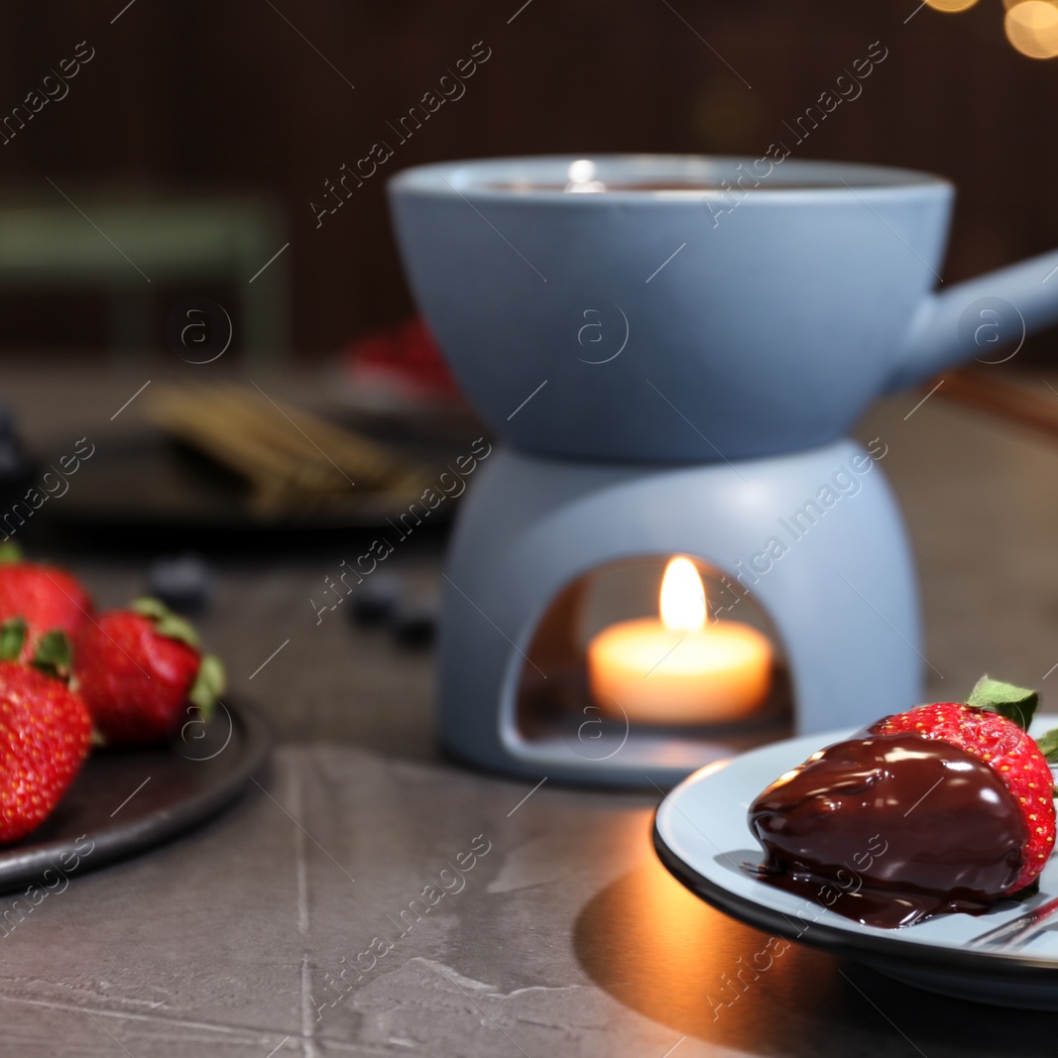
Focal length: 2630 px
(1) I'm trying to tell which is farther from the camera, the dark plate at pixel (213, 494) or the chocolate covered strawberry at pixel (924, 809).
Solution: I'd go with the dark plate.
(2) Based on this photo, what's the distance between the fondue pot stand at pixel (706, 415) and the chocolate covered strawberry at pixel (924, 809)? Report lengths in m.
Solution: Approximately 0.137 m.
